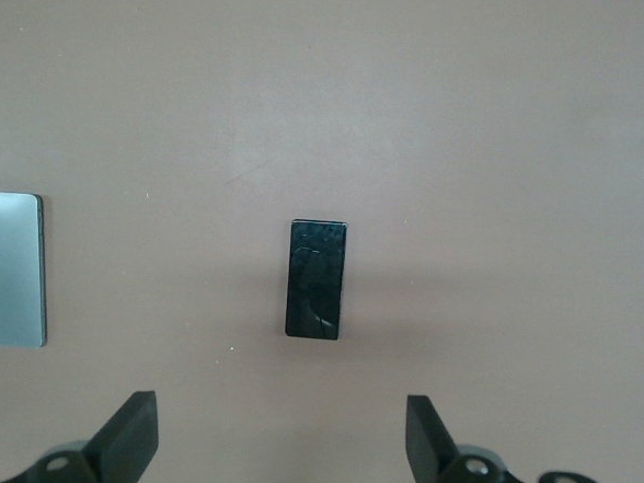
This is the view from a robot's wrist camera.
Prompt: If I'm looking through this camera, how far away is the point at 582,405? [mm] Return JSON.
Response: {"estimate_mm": 579}

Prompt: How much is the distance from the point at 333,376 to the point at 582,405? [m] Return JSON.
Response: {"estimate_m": 0.344}

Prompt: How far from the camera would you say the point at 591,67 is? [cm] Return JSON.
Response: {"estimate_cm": 53.3}

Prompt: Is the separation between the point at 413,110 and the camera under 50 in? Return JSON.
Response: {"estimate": true}

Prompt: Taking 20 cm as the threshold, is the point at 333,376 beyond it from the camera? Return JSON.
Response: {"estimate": true}

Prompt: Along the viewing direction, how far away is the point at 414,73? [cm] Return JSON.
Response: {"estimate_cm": 53.7}

